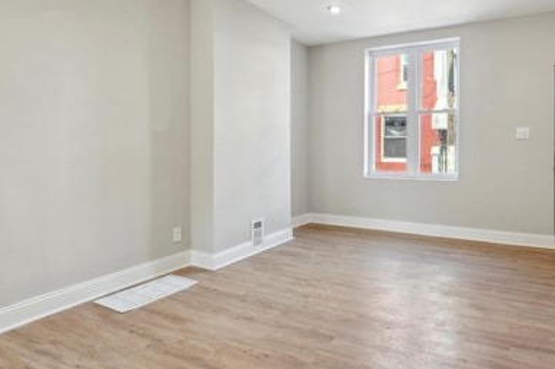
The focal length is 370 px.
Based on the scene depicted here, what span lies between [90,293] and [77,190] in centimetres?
80

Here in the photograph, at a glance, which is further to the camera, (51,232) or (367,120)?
(367,120)

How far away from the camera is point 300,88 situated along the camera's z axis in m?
5.39

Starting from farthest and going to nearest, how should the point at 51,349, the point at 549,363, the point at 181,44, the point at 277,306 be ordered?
1. the point at 181,44
2. the point at 277,306
3. the point at 51,349
4. the point at 549,363

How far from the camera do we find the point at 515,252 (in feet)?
12.7

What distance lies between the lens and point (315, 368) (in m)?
2.06

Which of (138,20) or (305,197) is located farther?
(305,197)

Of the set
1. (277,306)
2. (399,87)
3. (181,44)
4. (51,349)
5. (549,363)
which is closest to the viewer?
(549,363)

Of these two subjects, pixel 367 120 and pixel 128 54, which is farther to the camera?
pixel 367 120

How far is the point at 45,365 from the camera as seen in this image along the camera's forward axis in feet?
7.42

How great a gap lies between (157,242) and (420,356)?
7.99 feet

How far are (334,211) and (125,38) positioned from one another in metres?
3.60

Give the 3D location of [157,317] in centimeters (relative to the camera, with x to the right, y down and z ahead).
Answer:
(-80, 90, 277)

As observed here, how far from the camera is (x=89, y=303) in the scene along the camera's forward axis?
3049 mm

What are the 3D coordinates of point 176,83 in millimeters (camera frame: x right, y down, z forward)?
(-941, -989, 3549)

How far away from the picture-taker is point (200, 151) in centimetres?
368

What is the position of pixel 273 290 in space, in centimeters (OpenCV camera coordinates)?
(-1, 86, 316)

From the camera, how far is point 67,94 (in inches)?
111

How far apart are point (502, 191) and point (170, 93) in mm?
3915

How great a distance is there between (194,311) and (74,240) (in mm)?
1052

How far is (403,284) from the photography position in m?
3.14

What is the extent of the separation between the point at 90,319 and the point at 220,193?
4.71ft

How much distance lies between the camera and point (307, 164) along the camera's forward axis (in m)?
5.67
